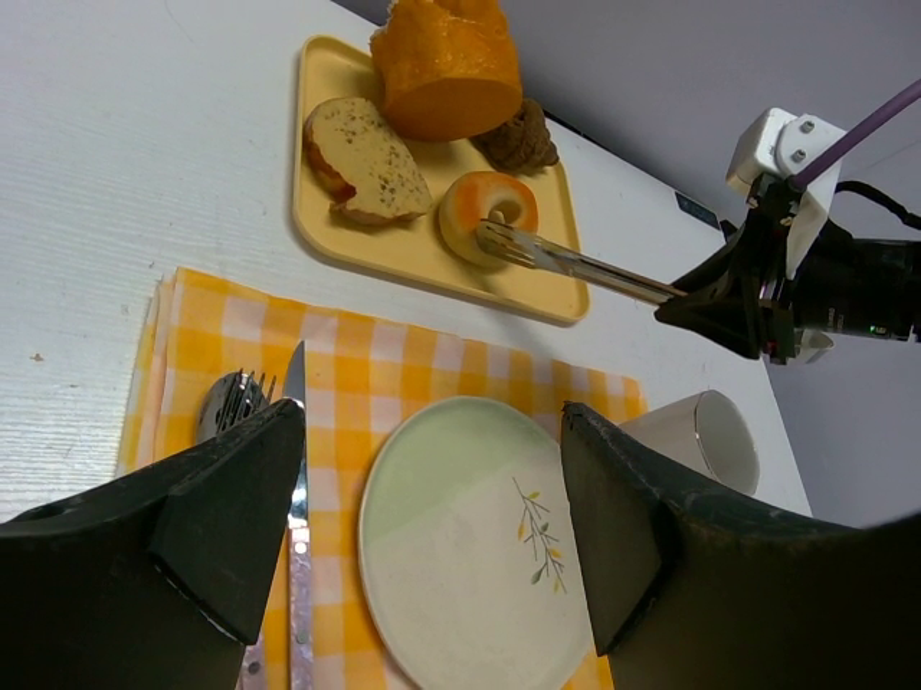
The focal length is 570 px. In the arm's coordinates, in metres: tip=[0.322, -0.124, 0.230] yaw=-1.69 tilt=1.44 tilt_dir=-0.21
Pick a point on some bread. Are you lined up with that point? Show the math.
Bread: at (363, 164)
Going straight down, the gripper lands at: (206, 540)
Error right in the picture: about 0.045 m
Error up in the picture: about 0.278 m
Picture right, in the arm's axes = (cos(yaw), sin(yaw)) = (cos(-1.69), sin(-1.69)) = (-0.119, -0.993)
Picture up, in the arm's axes = (-sin(yaw), cos(yaw)) = (0.993, -0.119)
Move = error right * picture right + error up * picture up = 0.045 * (-0.119, -0.993) + 0.278 * (0.993, -0.119) = (0.271, -0.078) m
New position = tip + move = (0.322, -0.124) + (0.271, -0.078) = (0.593, -0.202) m
Distance to move = sqrt(0.271^2 + (-0.078)^2) = 0.282 m
Lined up (within 0.02 m)? 0.282 >= 0.02, so no
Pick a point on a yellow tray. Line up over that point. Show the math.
Yellow tray: at (410, 252)
Going straight down, the gripper lands at: (206, 540)
Error right in the picture: about 0.107 m
Error up in the picture: about 0.240 m
Picture right, in the arm's axes = (cos(yaw), sin(yaw)) = (cos(-1.69), sin(-1.69)) = (-0.119, -0.993)
Picture up, in the arm's axes = (-sin(yaw), cos(yaw)) = (0.993, -0.119)
Move = error right * picture right + error up * picture up = 0.107 * (-0.119, -0.993) + 0.240 * (0.993, -0.119) = (0.226, -0.135) m
New position = tip + move = (0.322, -0.124) + (0.226, -0.135) = (0.548, -0.259) m
Distance to move = sqrt(0.226^2 + (-0.135)^2) = 0.263 m
Lined up before the move (within 0.02 m)? 0.263 >= 0.02, so no
